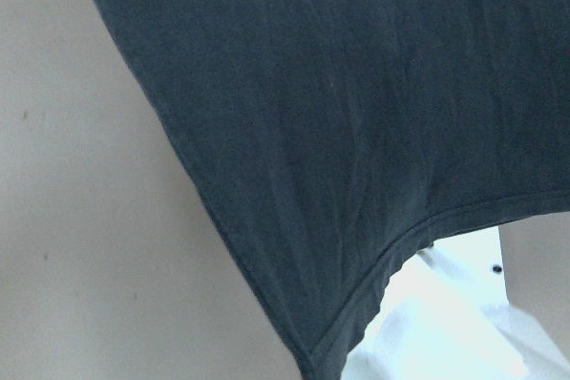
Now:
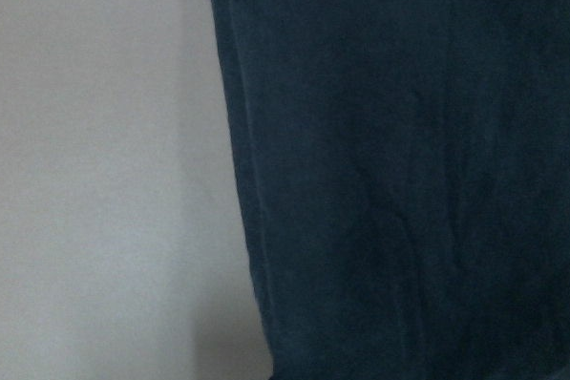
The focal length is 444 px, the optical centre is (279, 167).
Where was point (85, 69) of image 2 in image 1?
out of view
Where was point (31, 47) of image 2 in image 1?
out of view
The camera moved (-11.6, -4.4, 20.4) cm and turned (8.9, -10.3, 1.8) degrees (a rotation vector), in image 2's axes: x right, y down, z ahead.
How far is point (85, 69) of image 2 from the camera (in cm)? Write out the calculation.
Same point in image 1: out of view, so can't triangulate
Depth ≈ 18.8 cm
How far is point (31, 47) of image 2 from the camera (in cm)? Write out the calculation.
Same point in image 1: out of view, so can't triangulate
Depth ≈ 18.8 cm
